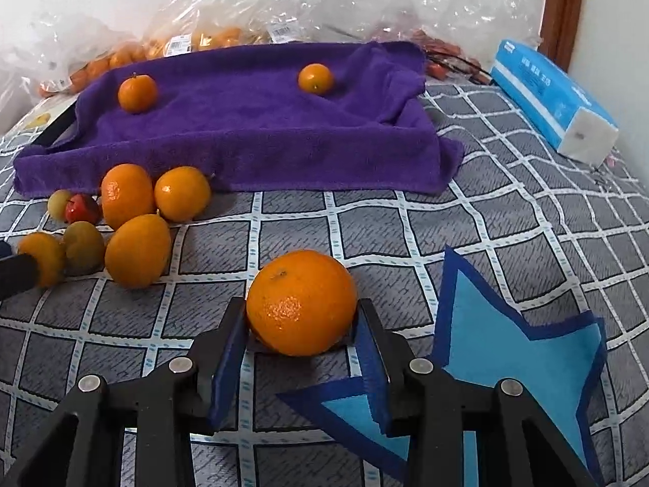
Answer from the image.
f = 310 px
If a sensor reports each object's distance from the lens in meters, which reading would be higher, the blue tissue pack or the larger orange at (301, 299)? Answer in JSON.
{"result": "the blue tissue pack"}
If you faced the camera, which of your ears, left or right, would be farther from the blue tissue pack? Answer in JSON.
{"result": "right"}
Would pulling the larger orange at (301, 299) toward the blue tissue pack mean dragging it to the right in the image? Answer in JSON.
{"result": "yes"}
